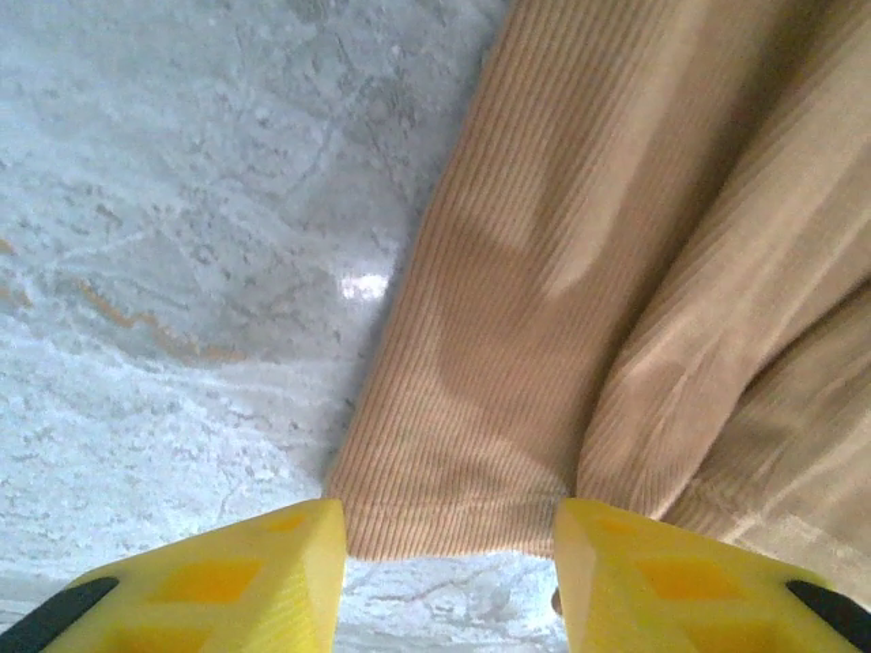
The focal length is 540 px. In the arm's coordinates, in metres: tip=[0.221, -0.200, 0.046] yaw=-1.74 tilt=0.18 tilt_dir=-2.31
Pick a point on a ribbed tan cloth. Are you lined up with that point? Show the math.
Ribbed tan cloth: pixel (645, 234)
Spot straight below the gripper: (430, 427)
Error right in the image ≈ 0.043 m
Error up in the image ≈ 0.040 m
Image right, in the arm's axes = (cos(yaw), sin(yaw)) = (cos(-1.74), sin(-1.74)) = (-0.168, -0.986)
Image up, in the arm's axes = (-sin(yaw), cos(yaw)) = (0.986, -0.168)
Move = error right × image right + error up × image up = 0.043 × (-0.168, -0.986) + 0.040 × (0.986, -0.168) = (0.032, -0.049) m
Target = tip + move = (0.221, -0.200) + (0.032, -0.049) = (0.253, -0.249) m
Distance to move = √(0.032² + (-0.049)²) = 0.059 m
Lined up (within 0.02 m)? 0.059 ≥ 0.02, so no
